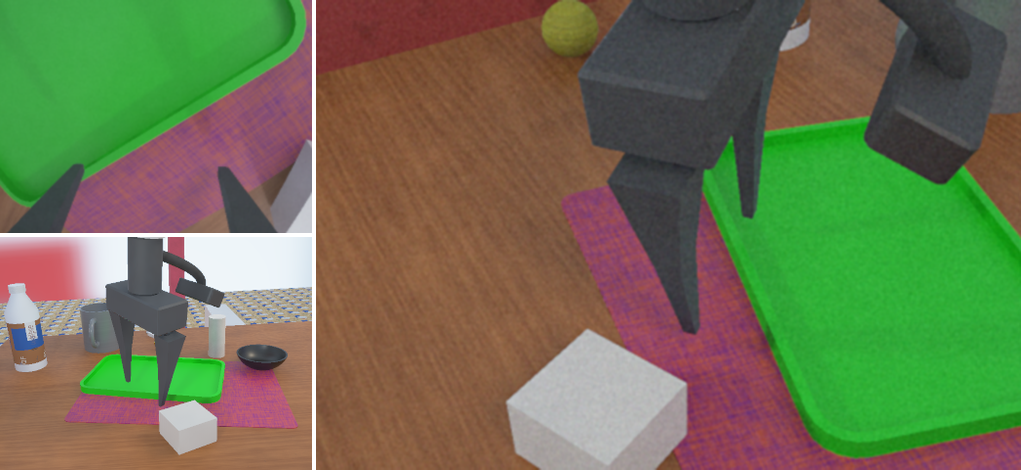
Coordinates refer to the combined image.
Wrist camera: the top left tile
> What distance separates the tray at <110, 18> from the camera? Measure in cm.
14 centimeters
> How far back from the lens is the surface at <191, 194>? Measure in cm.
18 centimeters
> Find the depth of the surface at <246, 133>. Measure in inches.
6 inches
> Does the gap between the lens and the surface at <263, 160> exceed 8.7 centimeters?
yes
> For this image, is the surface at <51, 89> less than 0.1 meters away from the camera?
no
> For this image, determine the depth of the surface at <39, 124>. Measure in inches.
7 inches
